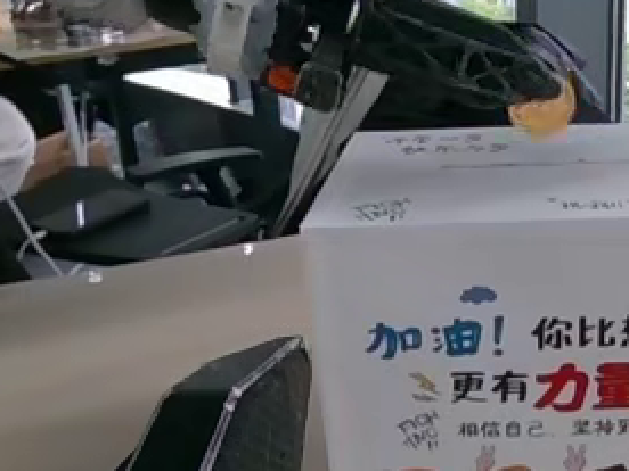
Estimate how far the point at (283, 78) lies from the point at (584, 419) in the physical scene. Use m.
roughly 0.151 m

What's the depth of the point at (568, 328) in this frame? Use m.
roughly 0.281 m

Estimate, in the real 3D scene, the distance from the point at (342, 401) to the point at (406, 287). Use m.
roughly 0.048 m

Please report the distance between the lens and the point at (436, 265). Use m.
roughly 0.287 m

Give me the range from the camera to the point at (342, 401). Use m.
roughly 0.310 m

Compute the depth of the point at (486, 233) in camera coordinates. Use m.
roughly 0.281 m

